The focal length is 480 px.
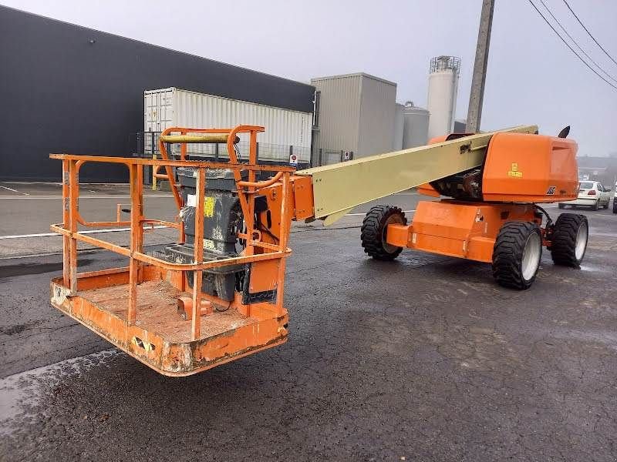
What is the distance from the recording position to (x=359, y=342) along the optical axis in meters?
4.66

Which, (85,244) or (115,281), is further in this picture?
(85,244)

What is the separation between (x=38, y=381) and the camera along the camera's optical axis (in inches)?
139

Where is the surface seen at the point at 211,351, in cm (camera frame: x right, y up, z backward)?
(-64, -79, -312)

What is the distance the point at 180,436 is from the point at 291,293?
3.30m

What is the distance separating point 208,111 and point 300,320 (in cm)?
1843

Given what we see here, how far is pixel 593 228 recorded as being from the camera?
16.6 meters

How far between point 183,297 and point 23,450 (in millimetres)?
1597

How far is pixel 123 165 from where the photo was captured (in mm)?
23734

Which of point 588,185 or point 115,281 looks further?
point 588,185

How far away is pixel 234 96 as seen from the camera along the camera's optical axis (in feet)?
91.5

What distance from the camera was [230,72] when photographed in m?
27.5

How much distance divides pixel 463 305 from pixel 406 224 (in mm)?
2851

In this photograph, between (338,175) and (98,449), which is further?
(338,175)

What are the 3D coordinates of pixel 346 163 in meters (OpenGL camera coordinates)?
(0.39, 0.70, -4.91)

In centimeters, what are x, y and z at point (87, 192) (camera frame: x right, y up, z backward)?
(-835, 144, -1797)

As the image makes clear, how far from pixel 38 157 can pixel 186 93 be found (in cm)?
693

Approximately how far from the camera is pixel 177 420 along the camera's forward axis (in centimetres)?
311

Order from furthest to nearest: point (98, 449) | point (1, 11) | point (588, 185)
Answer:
1. point (588, 185)
2. point (1, 11)
3. point (98, 449)

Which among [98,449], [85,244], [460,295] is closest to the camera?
[98,449]

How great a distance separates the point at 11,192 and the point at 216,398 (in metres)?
16.5

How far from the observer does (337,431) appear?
10.2 ft

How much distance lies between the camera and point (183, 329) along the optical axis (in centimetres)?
361
